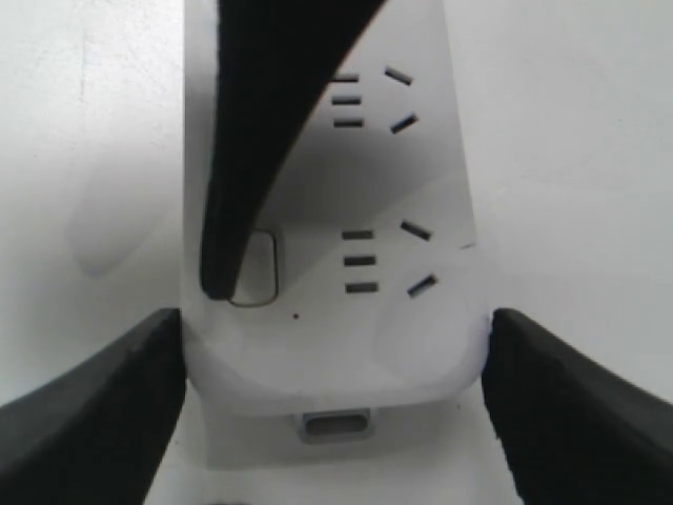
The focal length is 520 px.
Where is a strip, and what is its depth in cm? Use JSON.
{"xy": [347, 348], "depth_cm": 11.5}
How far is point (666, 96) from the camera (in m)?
0.182
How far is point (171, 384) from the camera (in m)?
0.112
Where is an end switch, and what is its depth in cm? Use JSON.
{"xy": [261, 268], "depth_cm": 11.9}
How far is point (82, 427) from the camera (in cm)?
7.6
